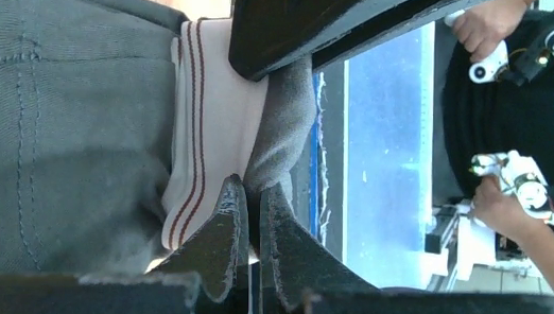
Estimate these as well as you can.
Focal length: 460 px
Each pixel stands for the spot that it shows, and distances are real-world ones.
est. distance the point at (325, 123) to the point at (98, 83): 21.1 cm.
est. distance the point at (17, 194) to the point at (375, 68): 37.1 cm.
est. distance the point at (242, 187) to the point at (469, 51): 79.8 cm.
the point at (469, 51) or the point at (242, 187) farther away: The point at (469, 51).
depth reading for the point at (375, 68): 43.0 cm.
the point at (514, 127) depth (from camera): 78.8 cm.
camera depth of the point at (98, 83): 12.6 cm.
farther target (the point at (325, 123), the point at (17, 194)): The point at (325, 123).
